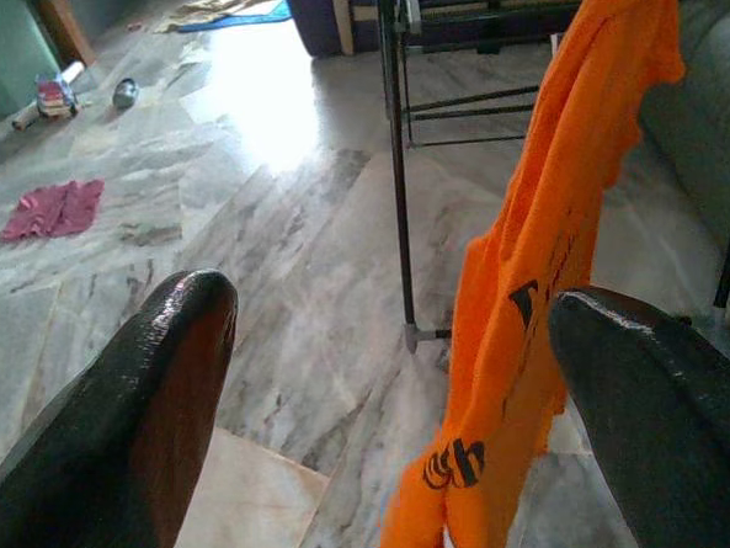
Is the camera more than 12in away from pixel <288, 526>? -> yes
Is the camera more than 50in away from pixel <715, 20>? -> no
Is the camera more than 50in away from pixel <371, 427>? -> no
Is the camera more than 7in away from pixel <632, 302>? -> no
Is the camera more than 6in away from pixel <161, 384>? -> no
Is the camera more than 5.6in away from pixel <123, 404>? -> no
